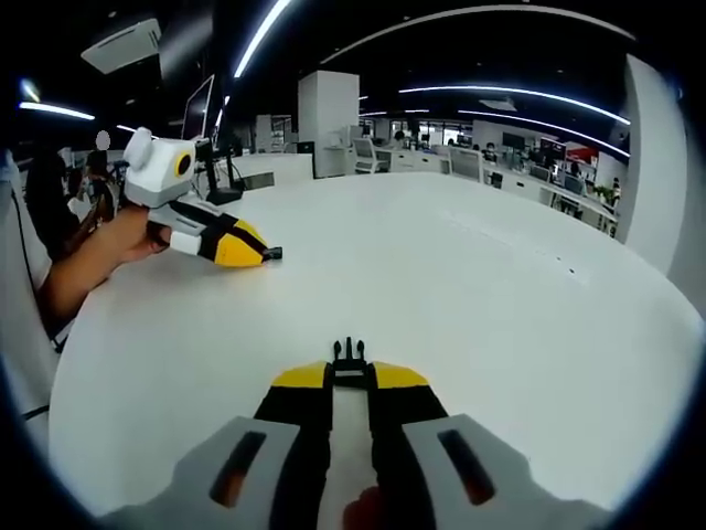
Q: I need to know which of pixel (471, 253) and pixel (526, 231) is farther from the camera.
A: pixel (526, 231)
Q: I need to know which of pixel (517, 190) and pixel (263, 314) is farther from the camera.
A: pixel (517, 190)
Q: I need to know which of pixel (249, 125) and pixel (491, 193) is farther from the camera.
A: pixel (249, 125)
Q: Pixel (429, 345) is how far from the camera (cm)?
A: 14.4 cm
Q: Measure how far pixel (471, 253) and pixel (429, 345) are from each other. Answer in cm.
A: 16.0 cm
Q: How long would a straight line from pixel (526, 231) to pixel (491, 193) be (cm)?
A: 31.6 cm
